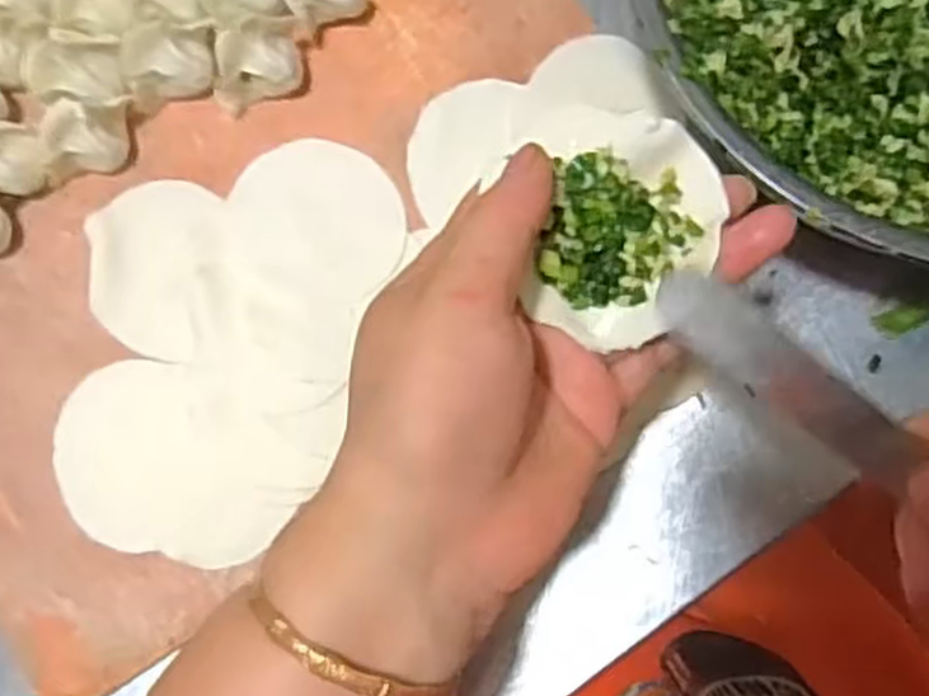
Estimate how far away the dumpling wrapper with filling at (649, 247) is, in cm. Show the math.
Edges: (602, 110), (602, 353)
Physical size ≈ 7.4 cm
Size in the image = 353 − 110 = 243 px
Focal length ≈ 980 px
Depth = focal length × physical size ÷ size in the image = 980 × 7.4 ÷ 243 = 29.8 cm
